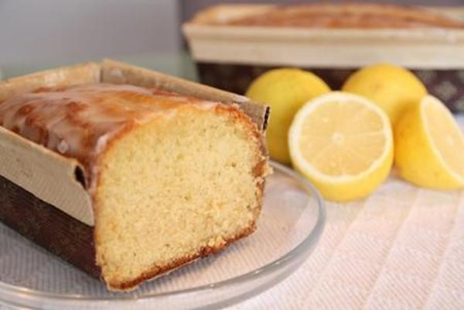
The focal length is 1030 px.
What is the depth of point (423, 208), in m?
0.592
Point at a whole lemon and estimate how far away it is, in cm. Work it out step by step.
Pixel: (284, 103)
Endpoints: (271, 156), (292, 69)
Size in the image = sqrt((292 - 271)^2 + (156 - 69)^2) = 89 px
Physical size: about 5.6 cm
Distance = focal length * physical size / size in the image = 1030 * 5.6 / 89 = 64.8 cm
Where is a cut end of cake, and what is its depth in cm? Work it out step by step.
Pixel: (177, 192)
Endpoints: (100, 265), (250, 121)
Size in the image = sqrt((250 - 100)^2 + (265 - 121)^2) = 208 px
Physical size: about 10.1 cm
Distance = focal length * physical size / size in the image = 1030 * 10.1 / 208 = 50.0 cm
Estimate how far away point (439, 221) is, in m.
0.575
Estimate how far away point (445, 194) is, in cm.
61.2
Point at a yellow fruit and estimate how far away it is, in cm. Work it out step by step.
Pixel: (342, 145)
Endpoints: (312, 100), (372, 191)
Size in the image = sqrt((372 - 312)^2 + (191 - 100)^2) = 109 px
Physical size: about 6.3 cm
Distance = focal length * physical size / size in the image = 1030 * 6.3 / 109 = 59.5 cm
